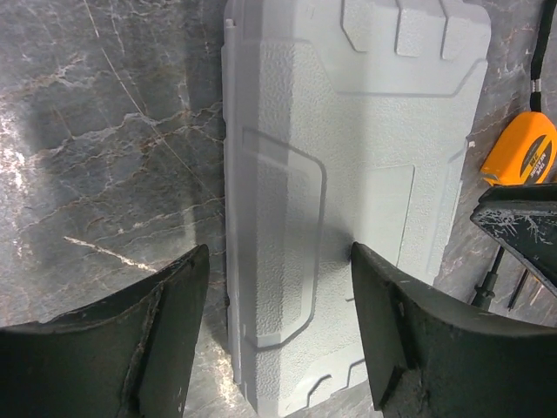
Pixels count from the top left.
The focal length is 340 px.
<question>Between the surface at (42, 137) and the surface at (474, 175), which is at greater depth?</question>
<answer>surface at (474, 175)</answer>
<question>Camera distance of the surface at (425, 362)? (Unit: cm)</question>
<answer>7.3</answer>
<question>Farther one, the surface at (67, 87) or the surface at (140, 263)?</question>
<answer>surface at (140, 263)</answer>
<question>The surface at (327, 110) is how far from the camera? (Unit: cm)</question>
<answer>12.0</answer>
<question>How far from the camera would you say the surface at (391, 204) is? (Unit: cm)</question>
<answer>15.2</answer>
